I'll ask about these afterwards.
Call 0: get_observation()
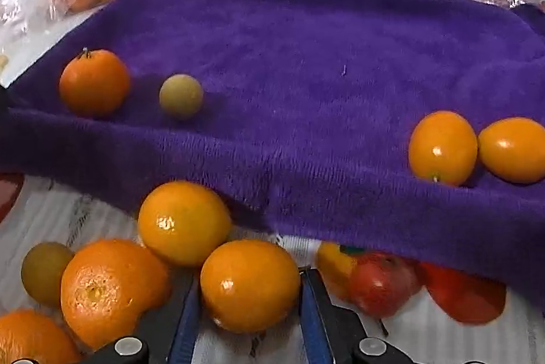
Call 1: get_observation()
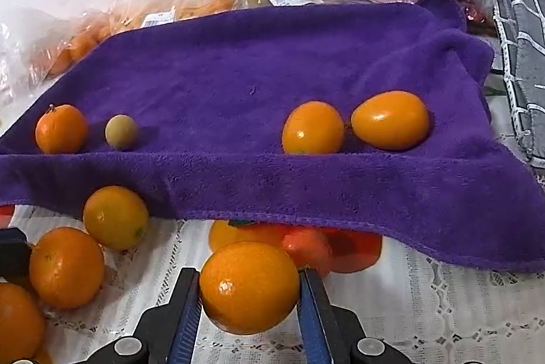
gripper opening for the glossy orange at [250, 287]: 32 millimetres
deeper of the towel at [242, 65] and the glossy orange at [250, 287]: the towel
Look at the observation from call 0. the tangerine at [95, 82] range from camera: 179 millimetres
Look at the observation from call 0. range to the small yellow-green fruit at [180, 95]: 177 millimetres
